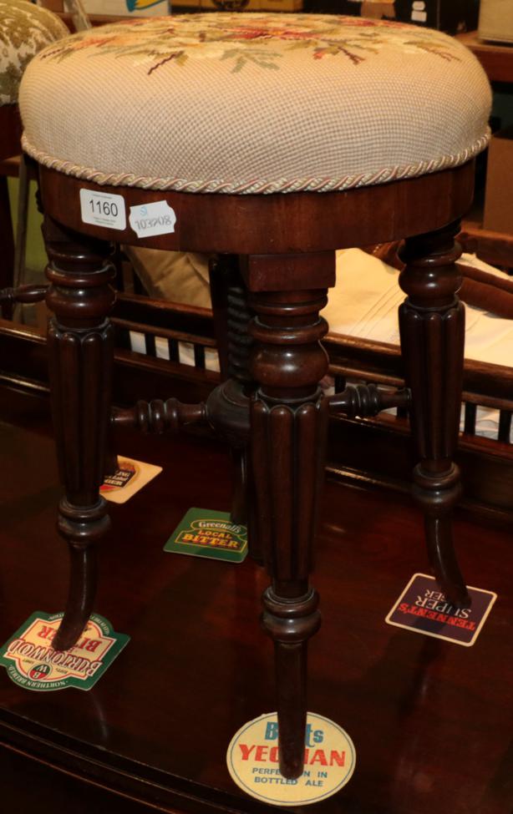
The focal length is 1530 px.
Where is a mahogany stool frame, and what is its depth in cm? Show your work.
Position in the image: (269, 374)
Opposite edges: (281, 771), (302, 194)
Apparent size = √((302 - 281)² + (771 - 194)²) = 577 px
True size ≈ 45.2 cm
Depth = focal length · true size / apparent size = 1530 · 45.2 / 577 = 119.9 cm
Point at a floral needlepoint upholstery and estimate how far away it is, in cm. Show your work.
Position in the image: (254, 103)
Opposite edges: (20, 106), (488, 99)
Apparent size = √((488 - 20)² + (106 - 99)²) = 468 px
True size ≈ 33.2 cm
Depth = focal length · true size / apparent size = 1530 · 33.2 / 468 = 108.5 cm
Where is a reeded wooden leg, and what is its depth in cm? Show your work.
Position in the image: (287, 487)
Opposite edges: (287, 776), (312, 262)
Apparent size = √((312 - 287)² + (776 - 262)²) = 515 px
True size ≈ 38.8 cm
Depth = focal length · true size / apparent size = 1530 · 38.8 / 515 = 115.3 cm
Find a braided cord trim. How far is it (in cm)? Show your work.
Position in the image: (256, 183)
Opposite edges: (38, 163), (483, 149)
Apparent size = √((483 - 38)² + (163 - 149)²) = 445 px
True size ≈ 31.4 cm
Depth = focal length · true size / apparent size = 1530 · 31.4 / 445 = 108.0 cm
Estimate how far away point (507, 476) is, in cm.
162.3
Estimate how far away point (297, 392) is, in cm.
113.2
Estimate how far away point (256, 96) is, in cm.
105.1
